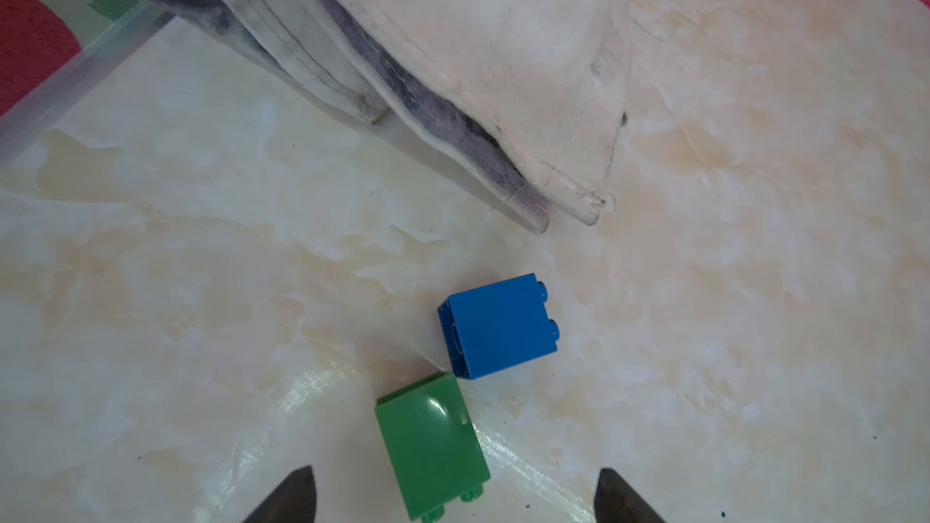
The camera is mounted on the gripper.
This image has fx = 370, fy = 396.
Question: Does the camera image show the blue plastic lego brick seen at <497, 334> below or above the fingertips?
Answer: The blue plastic lego brick seen at <497, 334> appears above the fingertips in the camera image.

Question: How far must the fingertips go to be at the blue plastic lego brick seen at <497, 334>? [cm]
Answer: Roughly 6.3 centimetres.

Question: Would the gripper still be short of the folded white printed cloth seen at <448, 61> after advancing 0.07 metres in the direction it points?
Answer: yep

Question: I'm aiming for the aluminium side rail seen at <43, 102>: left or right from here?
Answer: Pretty sure it's left.

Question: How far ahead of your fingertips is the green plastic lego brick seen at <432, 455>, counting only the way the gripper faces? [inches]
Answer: Still 1.2 inches.

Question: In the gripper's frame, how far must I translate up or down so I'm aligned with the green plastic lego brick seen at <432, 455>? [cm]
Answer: You'd move 2.8 centimetres down.

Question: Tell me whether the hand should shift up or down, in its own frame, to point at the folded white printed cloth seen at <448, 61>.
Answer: Move the gripper up.

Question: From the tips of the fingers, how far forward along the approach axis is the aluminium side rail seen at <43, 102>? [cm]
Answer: 11.9 centimetres.

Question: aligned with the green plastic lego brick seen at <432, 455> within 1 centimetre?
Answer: nope

